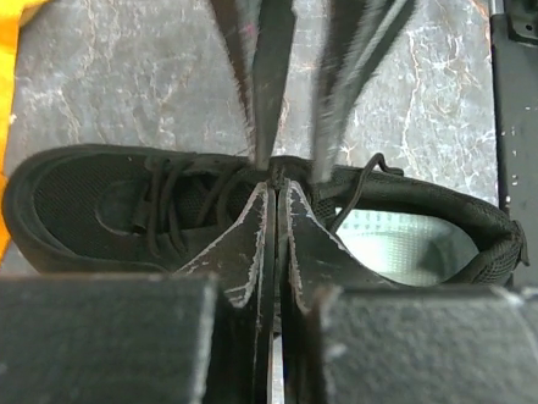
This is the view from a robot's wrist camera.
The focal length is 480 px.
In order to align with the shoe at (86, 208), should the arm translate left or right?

left

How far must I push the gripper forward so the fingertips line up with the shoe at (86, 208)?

4.4cm

